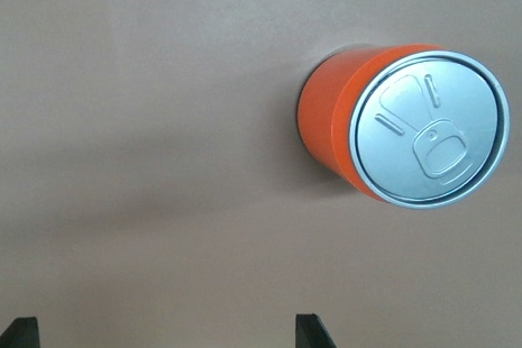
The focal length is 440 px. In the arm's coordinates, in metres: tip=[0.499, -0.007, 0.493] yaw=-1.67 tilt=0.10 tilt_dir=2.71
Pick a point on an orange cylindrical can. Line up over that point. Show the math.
Orange cylindrical can: pixel (387, 116)
Where the gripper would land: (197, 132)
Offset right in the image ≈ 0.197 m
Offset up in the image ≈ 0.044 m
Image right, in the arm's axes = (cos(yaw), sin(yaw)) = (cos(-1.67), sin(-1.67)) = (-0.099, -0.995)
Image up, in the arm's axes = (-sin(yaw), cos(yaw)) = (0.995, -0.099)
Move = offset right × image right + offset up × image up = 0.197 × (-0.099, -0.995) + 0.044 × (0.995, -0.099) = (0.024, -0.200) m
Target = tip + move = (0.499, -0.007) + (0.024, -0.200) = (0.523, -0.207) m
Distance to move = √(0.024² + (-0.200)²) = 0.201 m
Already lined up (within 0.02 m)? 0.201 ≥ 0.02, so no
